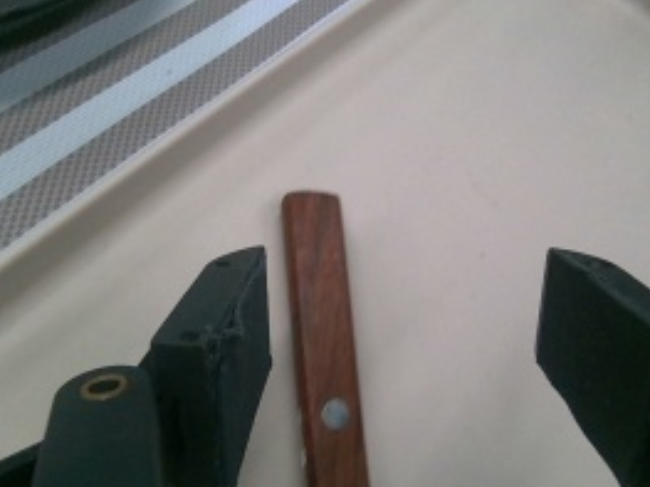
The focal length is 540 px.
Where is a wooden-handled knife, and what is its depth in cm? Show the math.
Position in the image: (325, 394)
Edges: (298, 388), (357, 382)
Span in the image = sqrt((357 - 298)^2 + (388 - 382)^2) = 59 px
Real span: about 1.4 cm
Distance = focal length * real span / span in the image = 540 * 1.4 / 59 = 12.8 cm
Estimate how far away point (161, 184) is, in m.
0.14
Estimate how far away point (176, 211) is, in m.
0.14
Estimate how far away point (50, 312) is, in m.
0.13
